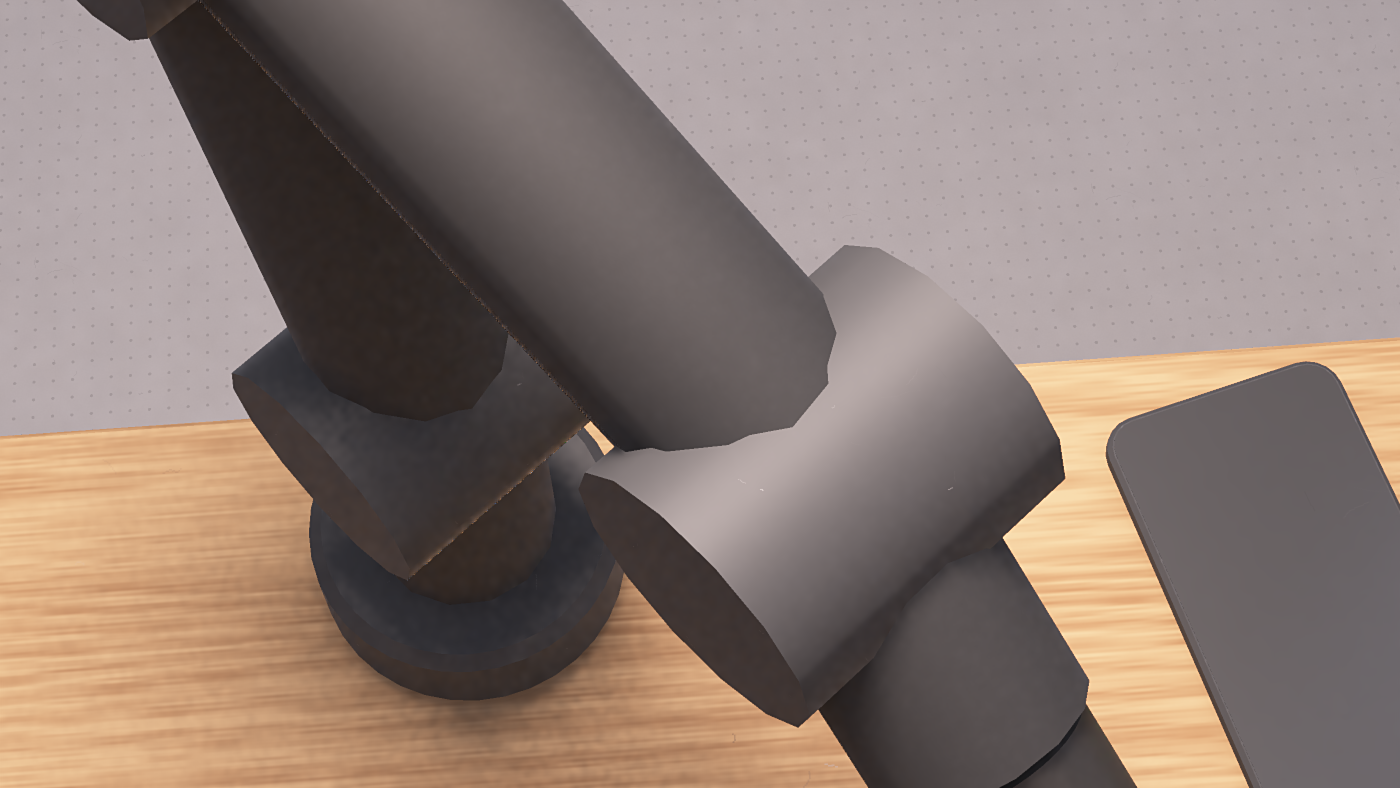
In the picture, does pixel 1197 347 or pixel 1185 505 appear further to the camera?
pixel 1197 347

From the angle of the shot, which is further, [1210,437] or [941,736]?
[1210,437]

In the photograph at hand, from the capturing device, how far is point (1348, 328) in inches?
69.01

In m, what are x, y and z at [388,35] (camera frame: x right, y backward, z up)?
(-0.061, -0.565, 0.070)

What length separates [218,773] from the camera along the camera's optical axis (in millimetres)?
870

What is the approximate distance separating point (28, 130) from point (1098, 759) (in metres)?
1.318

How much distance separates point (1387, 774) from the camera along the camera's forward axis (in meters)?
0.854

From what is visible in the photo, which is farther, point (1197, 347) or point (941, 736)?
point (1197, 347)

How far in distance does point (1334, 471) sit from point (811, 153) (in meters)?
0.940

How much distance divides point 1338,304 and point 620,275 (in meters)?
1.244

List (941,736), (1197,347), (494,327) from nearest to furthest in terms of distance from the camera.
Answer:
(941,736), (494,327), (1197,347)

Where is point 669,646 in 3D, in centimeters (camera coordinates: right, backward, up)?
(-0.9, -88.3, -7.7)

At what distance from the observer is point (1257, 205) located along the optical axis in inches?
70.38

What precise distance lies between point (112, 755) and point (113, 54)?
1.045 meters

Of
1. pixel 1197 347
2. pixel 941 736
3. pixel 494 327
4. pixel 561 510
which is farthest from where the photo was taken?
pixel 1197 347

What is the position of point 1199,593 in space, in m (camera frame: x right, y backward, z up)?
(0.151, -0.878, -0.060)

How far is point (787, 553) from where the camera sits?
0.587 metres

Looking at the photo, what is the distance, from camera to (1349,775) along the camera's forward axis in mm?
854

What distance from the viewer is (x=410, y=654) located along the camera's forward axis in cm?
84.9

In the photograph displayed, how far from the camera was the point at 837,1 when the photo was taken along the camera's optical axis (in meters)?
1.852

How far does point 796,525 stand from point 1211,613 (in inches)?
12.59

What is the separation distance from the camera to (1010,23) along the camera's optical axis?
184.3 cm

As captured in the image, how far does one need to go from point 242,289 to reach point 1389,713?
1.048 metres
